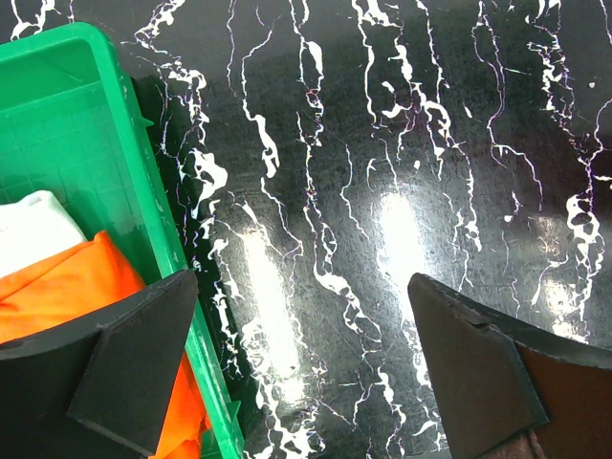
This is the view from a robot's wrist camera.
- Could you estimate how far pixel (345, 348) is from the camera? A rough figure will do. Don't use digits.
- three hundred twenty-nine millimetres
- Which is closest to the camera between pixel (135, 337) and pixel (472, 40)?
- pixel (135, 337)
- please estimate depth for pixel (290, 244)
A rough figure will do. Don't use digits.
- three hundred twenty millimetres
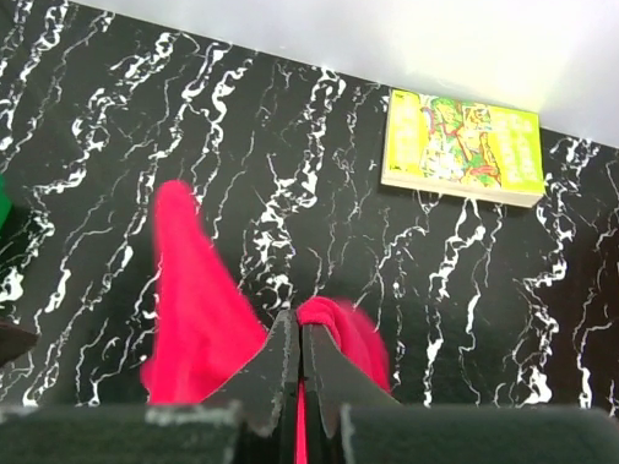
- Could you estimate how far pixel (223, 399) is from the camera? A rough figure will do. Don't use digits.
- eighty-two millimetres
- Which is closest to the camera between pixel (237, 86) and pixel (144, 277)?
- pixel (144, 277)
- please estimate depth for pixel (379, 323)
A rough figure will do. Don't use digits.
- five hundred forty-seven millimetres
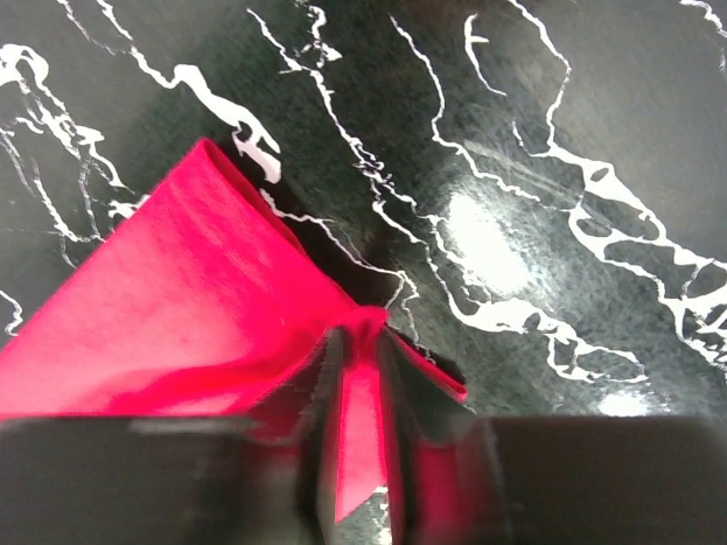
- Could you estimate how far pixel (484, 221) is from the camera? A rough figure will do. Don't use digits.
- one hundred seventy-three millimetres
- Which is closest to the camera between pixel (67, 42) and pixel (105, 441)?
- pixel (105, 441)
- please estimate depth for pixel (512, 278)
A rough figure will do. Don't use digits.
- one hundred eighty millimetres
